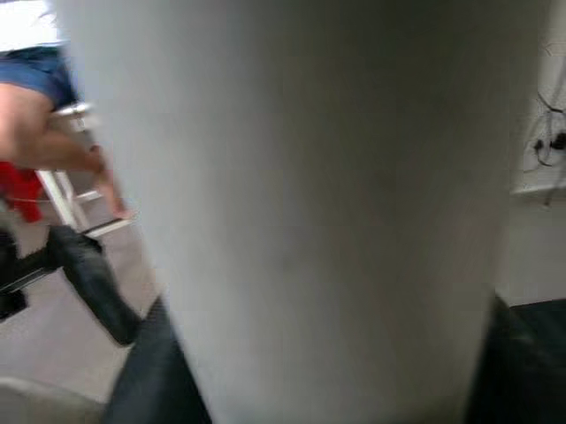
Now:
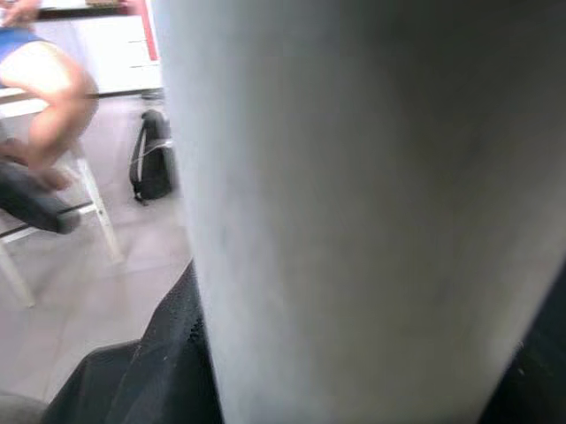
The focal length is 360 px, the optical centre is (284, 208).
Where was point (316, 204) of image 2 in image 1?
out of view
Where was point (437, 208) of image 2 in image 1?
out of view
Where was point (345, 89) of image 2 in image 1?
out of view
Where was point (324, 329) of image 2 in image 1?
out of view
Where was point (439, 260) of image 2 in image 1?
out of view
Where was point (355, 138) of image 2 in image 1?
out of view
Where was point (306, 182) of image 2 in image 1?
out of view
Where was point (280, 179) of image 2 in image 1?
out of view
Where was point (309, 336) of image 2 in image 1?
out of view
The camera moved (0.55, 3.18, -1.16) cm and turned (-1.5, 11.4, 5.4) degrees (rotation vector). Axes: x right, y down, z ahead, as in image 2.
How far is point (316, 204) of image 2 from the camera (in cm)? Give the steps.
Match in image 1: out of view, so can't triangulate
Depth ≈ 5.0 cm
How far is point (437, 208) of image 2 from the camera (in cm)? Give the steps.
Match in image 1: out of view, so can't triangulate
Depth ≈ 4.8 cm
